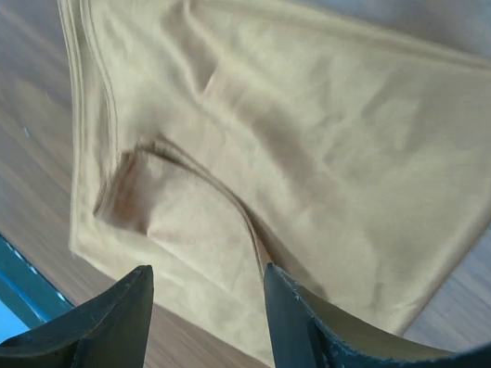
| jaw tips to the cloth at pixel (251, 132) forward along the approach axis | 0.093 metres |
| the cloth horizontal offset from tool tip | right 0.025 metres |
